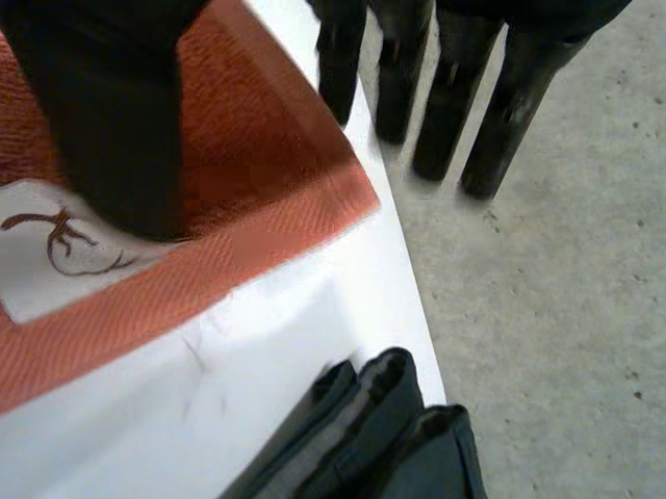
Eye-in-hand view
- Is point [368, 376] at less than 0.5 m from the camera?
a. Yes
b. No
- a
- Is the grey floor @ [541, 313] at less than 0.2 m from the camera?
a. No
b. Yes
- a
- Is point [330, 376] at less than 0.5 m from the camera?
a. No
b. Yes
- b
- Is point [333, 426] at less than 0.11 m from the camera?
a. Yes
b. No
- b
